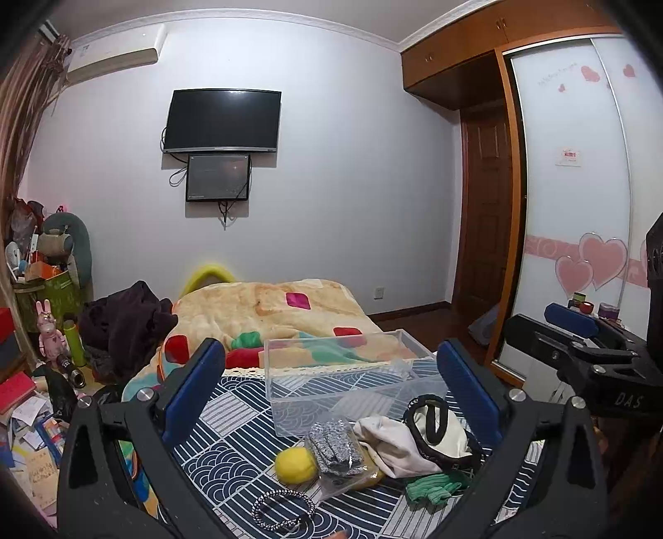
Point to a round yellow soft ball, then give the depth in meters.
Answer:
(295, 464), 0.201 meters

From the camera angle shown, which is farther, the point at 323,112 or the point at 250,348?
the point at 323,112

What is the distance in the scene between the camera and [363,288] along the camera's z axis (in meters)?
2.011

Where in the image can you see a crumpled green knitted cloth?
(431,487)

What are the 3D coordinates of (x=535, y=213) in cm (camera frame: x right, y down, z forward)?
(108.0, -29.0, 101.0)

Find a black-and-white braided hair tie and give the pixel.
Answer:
[281, 508]

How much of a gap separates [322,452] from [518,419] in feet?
0.718

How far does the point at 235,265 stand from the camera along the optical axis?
157.5 cm

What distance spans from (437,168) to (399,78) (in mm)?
909

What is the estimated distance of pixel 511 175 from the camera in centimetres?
158.9

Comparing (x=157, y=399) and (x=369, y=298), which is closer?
(x=157, y=399)

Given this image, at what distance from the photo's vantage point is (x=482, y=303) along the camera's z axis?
6.507 ft

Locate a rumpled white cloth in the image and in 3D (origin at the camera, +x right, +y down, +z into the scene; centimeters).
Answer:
[394,441], at (6.2, 17.1, 20.4)

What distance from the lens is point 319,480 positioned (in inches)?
8.15

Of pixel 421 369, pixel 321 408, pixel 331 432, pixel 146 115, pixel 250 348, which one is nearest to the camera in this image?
pixel 331 432

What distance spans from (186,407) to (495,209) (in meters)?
2.317

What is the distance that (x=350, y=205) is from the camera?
5.929 ft

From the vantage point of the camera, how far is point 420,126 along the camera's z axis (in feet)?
6.273

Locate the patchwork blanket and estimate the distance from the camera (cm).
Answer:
[289,314], 79.4 cm

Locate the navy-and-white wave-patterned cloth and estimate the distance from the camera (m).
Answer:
(232, 419), 0.291 m

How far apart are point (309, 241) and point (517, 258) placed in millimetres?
1323

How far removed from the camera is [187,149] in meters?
1.226

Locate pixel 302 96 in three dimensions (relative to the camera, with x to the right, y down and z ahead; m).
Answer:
(-0.204, -1.202, 1.483)
